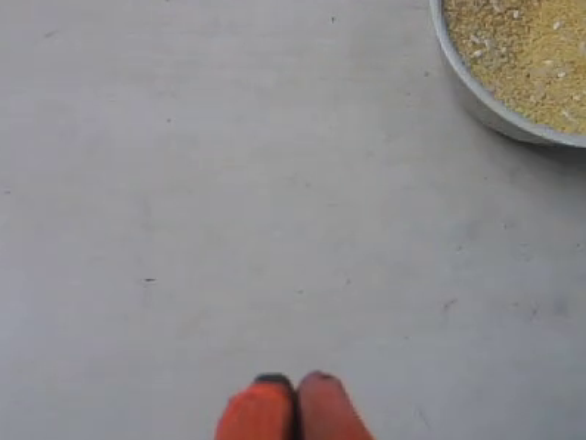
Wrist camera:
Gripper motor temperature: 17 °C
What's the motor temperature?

17 °C

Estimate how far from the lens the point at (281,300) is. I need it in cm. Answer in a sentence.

That's 31.2 cm.

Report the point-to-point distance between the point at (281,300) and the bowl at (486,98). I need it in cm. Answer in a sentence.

It's about 11.8 cm.

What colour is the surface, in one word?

Grey

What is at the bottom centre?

Red gripper fingertips

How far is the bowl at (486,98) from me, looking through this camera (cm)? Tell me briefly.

Looks like 28.7 cm.

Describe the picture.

A round container of yellowish, grainy material sits at the top right of a plain grey surface, with red gripper tips at the bottom edge.

